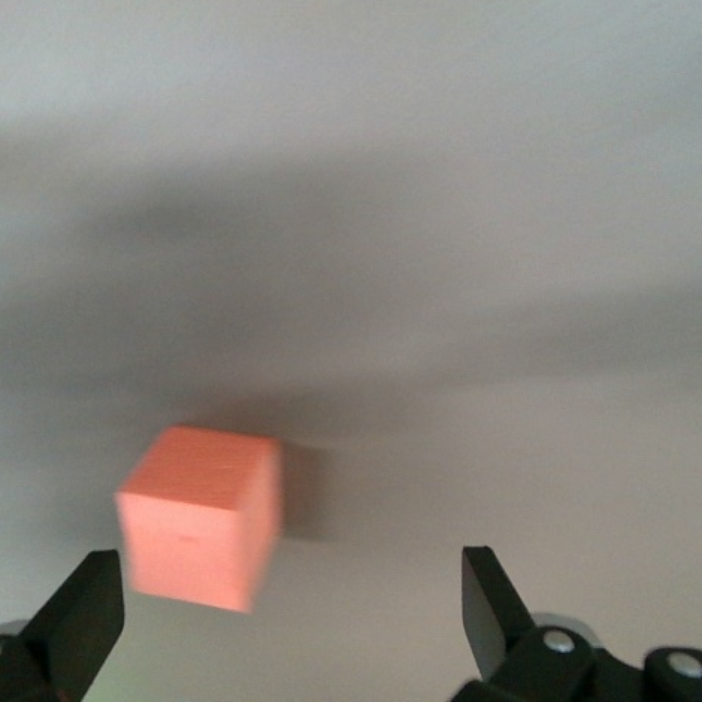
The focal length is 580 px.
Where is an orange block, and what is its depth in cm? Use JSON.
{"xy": [199, 504], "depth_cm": 25.1}
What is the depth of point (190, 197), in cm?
26.4
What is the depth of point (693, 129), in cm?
21.8
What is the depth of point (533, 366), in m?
0.268
